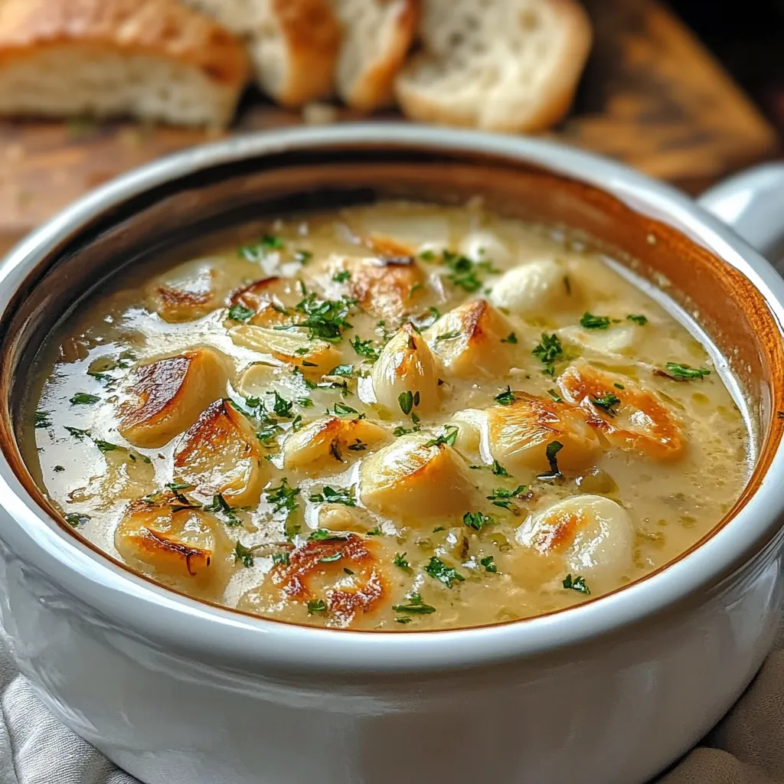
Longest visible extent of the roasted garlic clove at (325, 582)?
Around 2.5 cm.
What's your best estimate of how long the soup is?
Around 14.1 cm.
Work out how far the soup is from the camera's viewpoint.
Around 33.8 cm.
